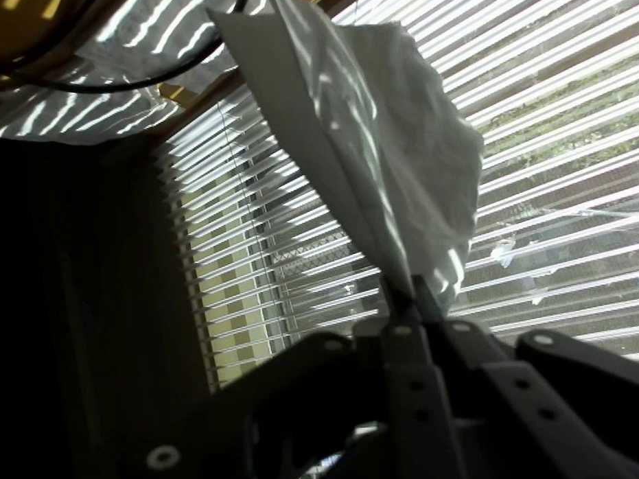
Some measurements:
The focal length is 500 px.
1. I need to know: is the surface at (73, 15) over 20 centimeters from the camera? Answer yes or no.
yes
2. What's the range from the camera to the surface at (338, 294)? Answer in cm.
Estimated at 60.1 centimeters.
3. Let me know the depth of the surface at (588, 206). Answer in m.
0.431 meters, roughly.
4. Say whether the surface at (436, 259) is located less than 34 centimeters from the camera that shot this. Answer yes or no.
yes
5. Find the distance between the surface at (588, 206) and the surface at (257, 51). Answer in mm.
372 millimeters
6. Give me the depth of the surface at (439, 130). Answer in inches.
It's roughly 6.7 inches from the lens.
